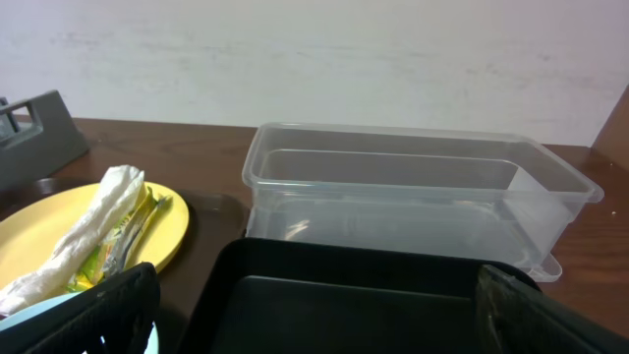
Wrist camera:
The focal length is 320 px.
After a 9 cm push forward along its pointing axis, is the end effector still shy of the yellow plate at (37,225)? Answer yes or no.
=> Yes.
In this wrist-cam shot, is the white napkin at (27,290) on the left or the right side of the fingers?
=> Left.
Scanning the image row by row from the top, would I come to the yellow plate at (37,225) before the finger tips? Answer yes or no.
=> Yes.
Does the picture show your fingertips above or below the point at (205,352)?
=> Above.
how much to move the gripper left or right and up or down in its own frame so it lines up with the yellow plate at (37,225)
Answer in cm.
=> Left: 29.4 cm; down: 11.8 cm.
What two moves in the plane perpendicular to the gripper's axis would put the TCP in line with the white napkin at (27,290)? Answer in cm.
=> Left: 21.9 cm; down: 11.0 cm.
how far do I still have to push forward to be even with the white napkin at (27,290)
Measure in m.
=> About 0.111 m.
